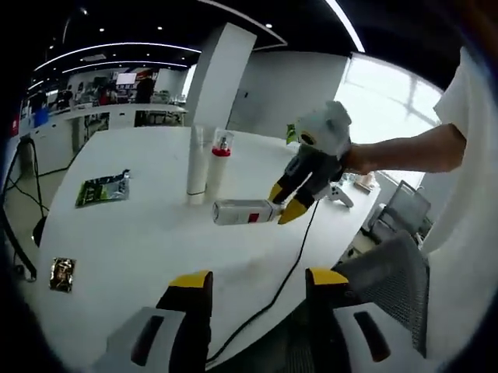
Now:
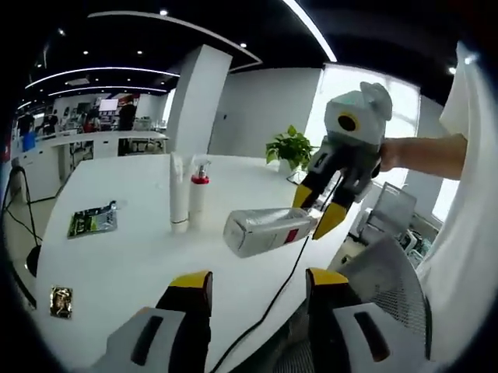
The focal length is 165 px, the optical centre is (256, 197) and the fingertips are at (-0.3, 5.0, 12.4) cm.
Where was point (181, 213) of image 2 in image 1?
[198, 185]
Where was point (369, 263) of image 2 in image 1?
[375, 262]
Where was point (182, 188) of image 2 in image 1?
[201, 160]
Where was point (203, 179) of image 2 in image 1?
[225, 151]
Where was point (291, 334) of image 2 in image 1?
[301, 321]
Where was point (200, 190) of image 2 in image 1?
[219, 164]
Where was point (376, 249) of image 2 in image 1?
[383, 250]
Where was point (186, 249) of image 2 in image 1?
[200, 222]
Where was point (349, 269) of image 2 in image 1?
[357, 265]
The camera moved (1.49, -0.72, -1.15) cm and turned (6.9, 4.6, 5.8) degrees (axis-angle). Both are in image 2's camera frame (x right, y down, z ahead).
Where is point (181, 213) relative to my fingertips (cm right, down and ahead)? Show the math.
Same point in image 1: (198, 185)
Lens distortion: small
Corrected for the turn = (198, 185) rotated by (-6.9, -4.6, -5.8) degrees = (183, 212)
Parallax in x = 183 - 181 = 2 px, too small to triangulate
Depth by eye ≈ 33.1 cm
Right of the camera ≈ -16.4 cm
Down from the camera ≈ 3.5 cm
Offset = (right, down, depth) - fingertips = (-16.4, 3.5, 33.1) - (-0.3, 5.0, 12.4) = (-16.1, -1.5, 20.7) cm
Between the fingers? no
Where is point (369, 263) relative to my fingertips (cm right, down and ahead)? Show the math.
Same point in image 1: (375, 262)
Lens distortion: too large to triangulate
Depth by eye ≈ 22.1 cm
Right of the camera ≈ 19.6 cm
Down from the camera ≈ 11.7 cm
Offset = (right, down, depth) - fingertips = (19.6, 11.7, 22.1) - (-0.3, 5.0, 12.4) = (19.9, 6.7, 9.7) cm
Between the fingers? no
